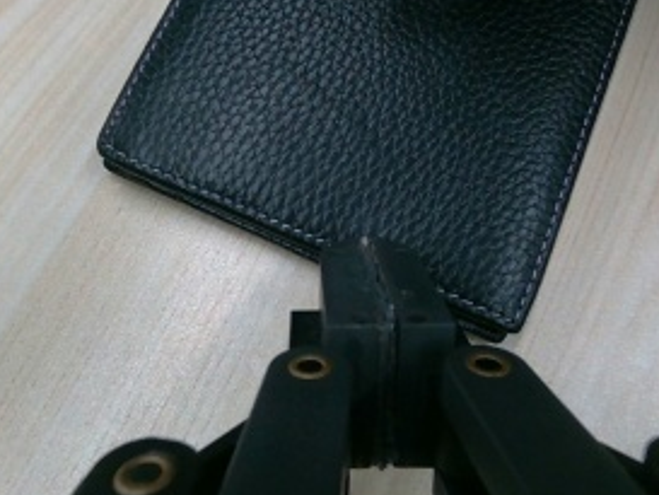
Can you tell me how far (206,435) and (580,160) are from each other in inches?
4.01

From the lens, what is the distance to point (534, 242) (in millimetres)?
113

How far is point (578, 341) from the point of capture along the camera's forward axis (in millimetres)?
114

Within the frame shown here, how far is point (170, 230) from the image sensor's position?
4.73 inches

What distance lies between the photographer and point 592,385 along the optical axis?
4.38 inches

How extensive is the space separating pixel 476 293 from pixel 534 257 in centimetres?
2.6

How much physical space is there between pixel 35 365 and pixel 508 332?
3.84 inches

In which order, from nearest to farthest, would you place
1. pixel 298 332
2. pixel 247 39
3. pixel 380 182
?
1. pixel 298 332
2. pixel 380 182
3. pixel 247 39

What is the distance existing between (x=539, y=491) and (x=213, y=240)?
87mm

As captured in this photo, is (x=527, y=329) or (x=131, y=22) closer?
(x=527, y=329)

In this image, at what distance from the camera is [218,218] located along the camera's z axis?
0.119m

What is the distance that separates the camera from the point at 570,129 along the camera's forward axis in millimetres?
120

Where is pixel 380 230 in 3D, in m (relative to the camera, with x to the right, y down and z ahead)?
(0.009, -0.003, 0.098)

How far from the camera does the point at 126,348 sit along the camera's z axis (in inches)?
4.41

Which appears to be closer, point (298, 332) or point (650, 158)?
point (298, 332)

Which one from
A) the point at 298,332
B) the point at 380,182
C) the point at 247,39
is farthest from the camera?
the point at 247,39

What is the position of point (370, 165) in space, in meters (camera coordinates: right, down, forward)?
(0.009, -0.018, 0.115)

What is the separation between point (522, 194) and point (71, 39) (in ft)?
0.394

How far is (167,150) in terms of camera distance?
0.385 ft

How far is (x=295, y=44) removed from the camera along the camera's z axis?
0.125 metres

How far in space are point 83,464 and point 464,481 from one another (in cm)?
7.8

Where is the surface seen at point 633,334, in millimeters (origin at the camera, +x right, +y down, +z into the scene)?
(66, 19, 114)

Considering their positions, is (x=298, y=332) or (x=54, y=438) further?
(x=54, y=438)
